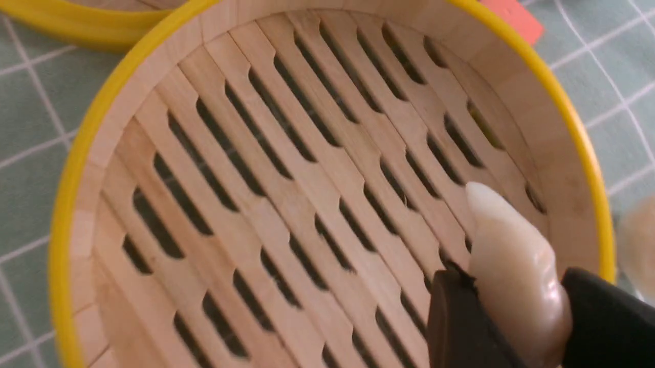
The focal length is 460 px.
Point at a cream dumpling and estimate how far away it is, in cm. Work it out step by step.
Pixel: (524, 298)
Endpoints: (476, 286), (554, 261)
Span in pixels = sqrt((554 - 476)^2 + (286 - 261)^2) = 82 px
Actual span: about 1.8 cm
Depth = focal length * actual span / span in pixels = 460 * 1.8 / 82 = 10.1 cm
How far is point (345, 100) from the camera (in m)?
0.226
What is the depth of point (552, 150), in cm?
21.0
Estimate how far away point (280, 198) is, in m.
0.210
